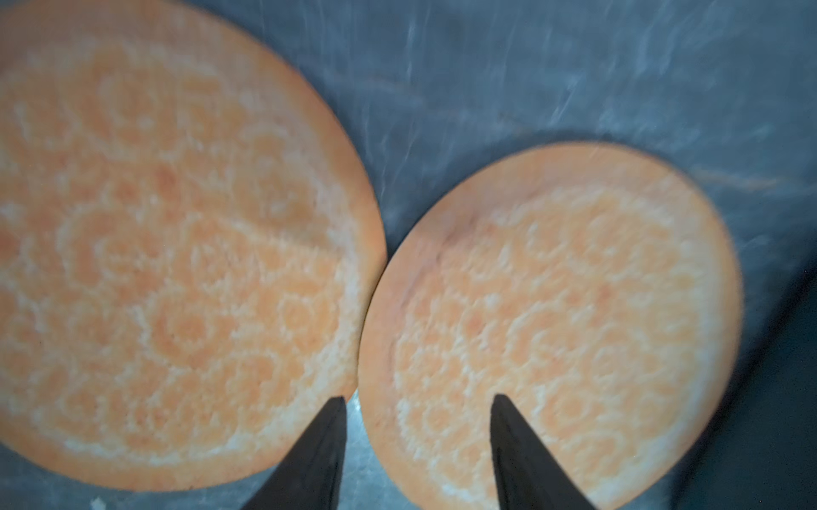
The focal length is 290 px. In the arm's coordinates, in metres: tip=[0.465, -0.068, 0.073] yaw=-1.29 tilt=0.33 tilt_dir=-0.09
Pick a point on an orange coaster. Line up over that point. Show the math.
Orange coaster: at (557, 293)
Spot straight below the gripper: (398, 341)
Offset right in the image ≈ 0.087 m
Offset up in the image ≈ 0.020 m
Image right, in the arm's axes = (cos(yaw), sin(yaw)) = (cos(-1.29), sin(-1.29)) = (0.277, -0.961)
Image up, in the arm's axes = (-sin(yaw), cos(yaw)) = (0.961, 0.277)
Move = offset right × image right + offset up × image up = 0.087 × (0.277, -0.961) + 0.020 × (0.961, 0.277) = (0.043, -0.078) m
New position = tip + move = (0.465, -0.068) + (0.043, -0.078) = (0.508, -0.146) m
Length of the move = √(0.043² + (-0.078)²) = 0.089 m
Already lined up (within 0.02 m)? 0.089 ≥ 0.02, so no
